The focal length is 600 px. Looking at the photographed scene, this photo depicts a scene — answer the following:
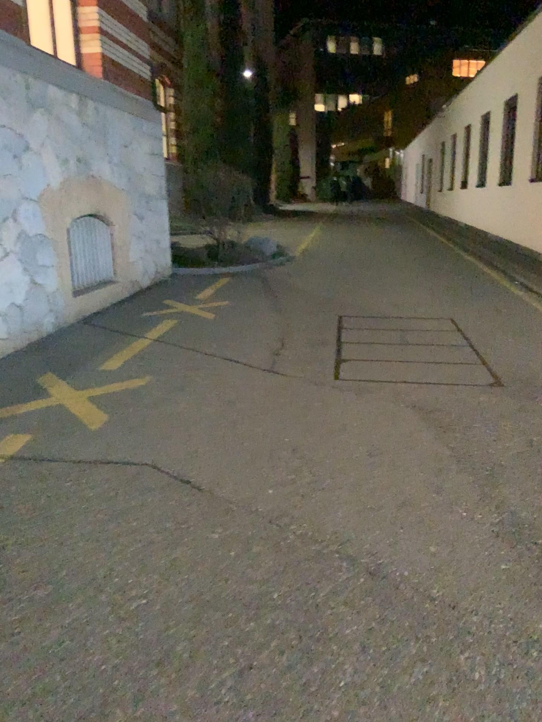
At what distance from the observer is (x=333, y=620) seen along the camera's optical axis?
1976mm

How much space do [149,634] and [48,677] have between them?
314mm

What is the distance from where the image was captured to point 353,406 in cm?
384

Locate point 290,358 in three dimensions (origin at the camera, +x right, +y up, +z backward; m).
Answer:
(0.17, -0.04, -4.81)

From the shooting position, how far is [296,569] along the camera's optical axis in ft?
7.36

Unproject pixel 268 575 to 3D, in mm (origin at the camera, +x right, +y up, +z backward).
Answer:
(-6, -820, -2211)

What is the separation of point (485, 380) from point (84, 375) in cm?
291

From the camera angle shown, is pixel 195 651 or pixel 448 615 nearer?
pixel 195 651

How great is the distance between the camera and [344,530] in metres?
2.50

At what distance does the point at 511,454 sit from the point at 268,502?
1.38 metres

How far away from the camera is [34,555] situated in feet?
7.62

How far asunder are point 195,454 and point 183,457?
6 centimetres

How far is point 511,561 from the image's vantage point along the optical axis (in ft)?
7.51

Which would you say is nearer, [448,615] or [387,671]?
[387,671]

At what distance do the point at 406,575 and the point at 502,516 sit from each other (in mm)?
646

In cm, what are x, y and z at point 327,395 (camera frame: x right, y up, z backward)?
(39, -28, -403)

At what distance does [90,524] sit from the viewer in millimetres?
2527

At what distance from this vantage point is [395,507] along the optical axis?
2.67m

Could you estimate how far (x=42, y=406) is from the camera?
3822mm

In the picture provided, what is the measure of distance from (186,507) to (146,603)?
0.64 meters
